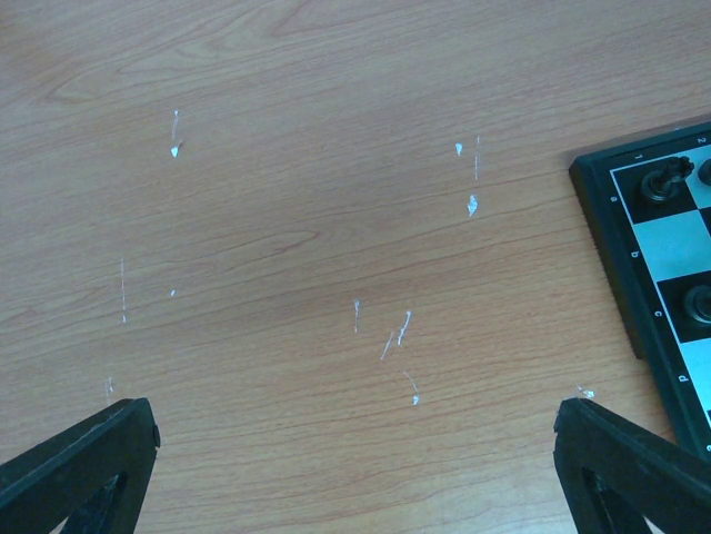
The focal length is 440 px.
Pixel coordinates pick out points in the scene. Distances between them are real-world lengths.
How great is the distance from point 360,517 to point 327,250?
156 mm

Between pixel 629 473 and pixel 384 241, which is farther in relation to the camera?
pixel 384 241

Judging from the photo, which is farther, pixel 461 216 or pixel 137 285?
pixel 137 285

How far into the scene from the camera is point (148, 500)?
0.267 metres

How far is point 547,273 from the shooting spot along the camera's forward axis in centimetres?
24.6

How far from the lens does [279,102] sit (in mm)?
313

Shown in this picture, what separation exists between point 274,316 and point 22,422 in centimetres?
19.8

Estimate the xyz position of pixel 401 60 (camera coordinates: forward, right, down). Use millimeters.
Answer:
(298, 35, -144)

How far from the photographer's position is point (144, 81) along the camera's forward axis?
34.7 cm

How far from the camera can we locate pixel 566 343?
23.6 cm

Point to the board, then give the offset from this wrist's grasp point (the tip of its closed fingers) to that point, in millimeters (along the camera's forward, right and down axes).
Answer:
(606, 223), offset (135, 135, -59)

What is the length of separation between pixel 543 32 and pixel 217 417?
323 mm

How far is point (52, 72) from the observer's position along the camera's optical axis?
1.227 ft

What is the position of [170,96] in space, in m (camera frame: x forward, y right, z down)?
(0.337, -0.142, -0.135)

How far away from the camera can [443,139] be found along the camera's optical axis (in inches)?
10.95

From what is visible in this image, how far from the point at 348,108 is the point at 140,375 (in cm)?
22.9

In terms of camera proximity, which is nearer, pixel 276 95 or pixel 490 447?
pixel 490 447

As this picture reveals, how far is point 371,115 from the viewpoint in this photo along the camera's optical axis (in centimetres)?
29.4
